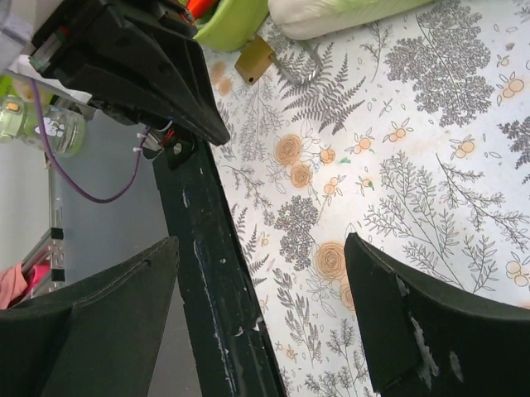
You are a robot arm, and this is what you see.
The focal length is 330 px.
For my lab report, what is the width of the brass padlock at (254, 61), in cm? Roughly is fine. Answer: 6 centimetres
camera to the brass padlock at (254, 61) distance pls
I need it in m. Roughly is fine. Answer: 0.46 metres
